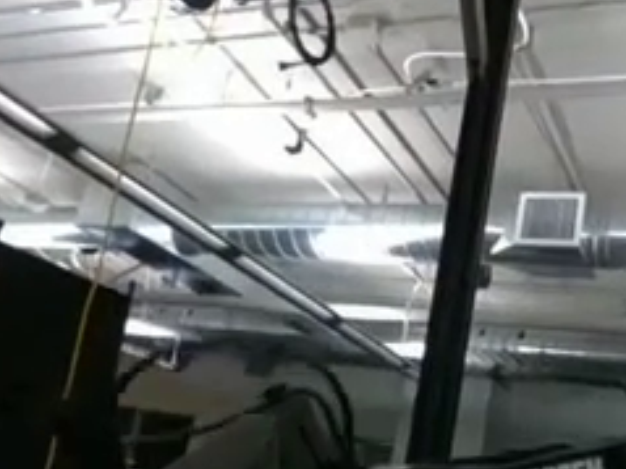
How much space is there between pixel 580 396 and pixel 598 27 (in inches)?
105.20

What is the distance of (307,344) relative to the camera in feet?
17.202

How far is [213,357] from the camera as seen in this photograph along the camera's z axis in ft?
16.768

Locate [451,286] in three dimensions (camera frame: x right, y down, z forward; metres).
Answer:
(0.143, 0.054, 0.855)

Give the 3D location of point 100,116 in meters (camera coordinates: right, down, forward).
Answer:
(-0.918, -0.507, 3.827)

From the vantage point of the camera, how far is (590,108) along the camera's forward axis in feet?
10.754

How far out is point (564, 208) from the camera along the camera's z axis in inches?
151.31

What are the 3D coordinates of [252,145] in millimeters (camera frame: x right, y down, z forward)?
(-264, -396, 3912)

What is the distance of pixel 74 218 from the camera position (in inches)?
174.63

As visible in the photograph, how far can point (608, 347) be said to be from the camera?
4.720m

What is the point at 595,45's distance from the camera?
290.6 cm

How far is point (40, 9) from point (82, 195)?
1.434 metres

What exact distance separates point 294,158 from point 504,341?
1.835 meters

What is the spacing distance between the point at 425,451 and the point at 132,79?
2.951 meters

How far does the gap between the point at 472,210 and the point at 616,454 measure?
31.1 cm

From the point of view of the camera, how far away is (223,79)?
3.421 metres

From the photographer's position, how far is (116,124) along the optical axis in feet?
12.769

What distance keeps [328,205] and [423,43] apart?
141.1 cm
